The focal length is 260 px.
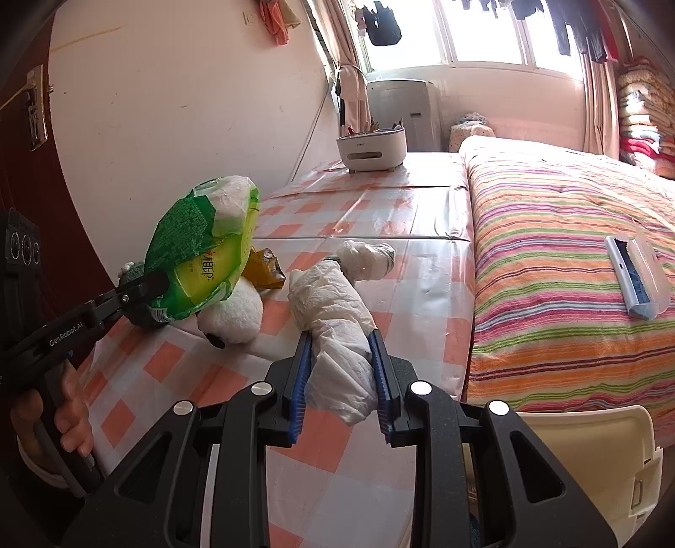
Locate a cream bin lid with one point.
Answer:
(591,456)

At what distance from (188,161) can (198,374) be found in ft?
2.33

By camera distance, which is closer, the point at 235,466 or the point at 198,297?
the point at 235,466

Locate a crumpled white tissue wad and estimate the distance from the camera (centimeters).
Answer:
[333, 307], 11.8 centimeters

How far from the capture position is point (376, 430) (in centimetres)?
16.6

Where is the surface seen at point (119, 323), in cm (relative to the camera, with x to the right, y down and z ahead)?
(-42.4, 8.9, 36.1)

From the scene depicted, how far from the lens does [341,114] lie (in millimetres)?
1465

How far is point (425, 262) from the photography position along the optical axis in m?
0.32

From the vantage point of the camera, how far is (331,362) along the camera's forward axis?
93 millimetres

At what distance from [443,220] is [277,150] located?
0.90m

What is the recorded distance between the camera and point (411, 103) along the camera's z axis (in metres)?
1.62

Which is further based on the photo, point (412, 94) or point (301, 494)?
point (412, 94)

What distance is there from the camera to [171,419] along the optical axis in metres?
0.06

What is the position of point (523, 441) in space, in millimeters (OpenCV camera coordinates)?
(53, 47, 48)

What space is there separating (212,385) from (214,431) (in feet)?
0.65

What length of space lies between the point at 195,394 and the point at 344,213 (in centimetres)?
41.3

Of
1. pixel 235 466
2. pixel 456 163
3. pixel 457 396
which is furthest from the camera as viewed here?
pixel 456 163

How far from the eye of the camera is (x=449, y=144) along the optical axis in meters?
1.96

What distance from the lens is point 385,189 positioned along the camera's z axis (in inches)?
22.91
